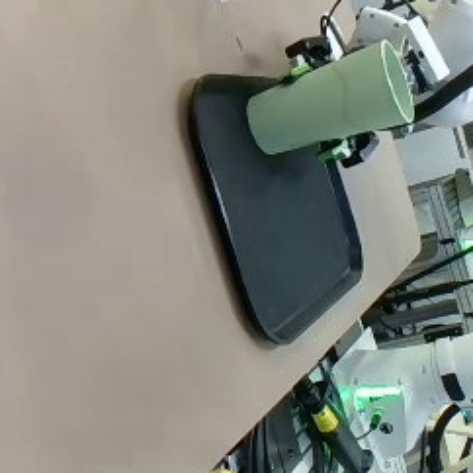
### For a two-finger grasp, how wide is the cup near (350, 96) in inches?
2.8

